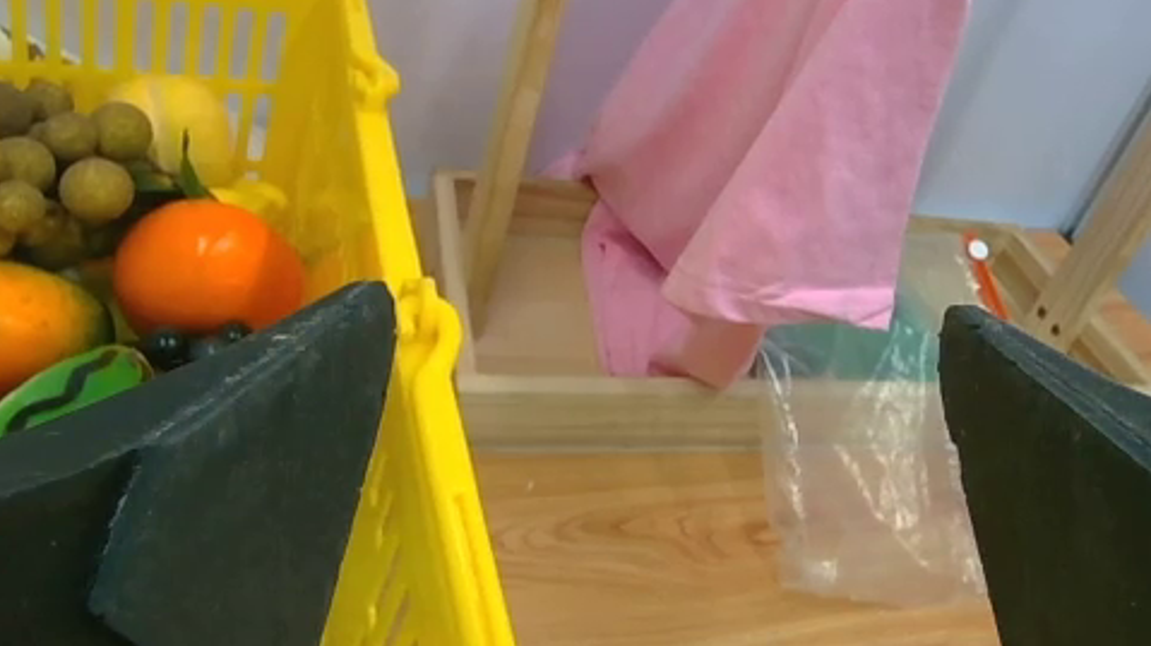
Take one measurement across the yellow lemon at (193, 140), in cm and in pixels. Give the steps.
True size ≈ 6.5 cm
Endpoints: (148, 77), (225, 184)
Size in pixels = √((225 - 148)² + (184 - 77)²) = 132 px
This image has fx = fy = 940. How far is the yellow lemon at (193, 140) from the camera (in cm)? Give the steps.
Depth = focal length · true size / size in pixels = 940 · 6.5 / 132 = 46.3 cm
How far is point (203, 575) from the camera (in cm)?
9.1
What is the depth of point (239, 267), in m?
0.41
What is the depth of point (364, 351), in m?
0.14
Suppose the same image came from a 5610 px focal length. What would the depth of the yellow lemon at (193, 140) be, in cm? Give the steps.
Depth = focal length · true size / size in pixels = 5610 · 6.5 / 132 = 276.2 cm
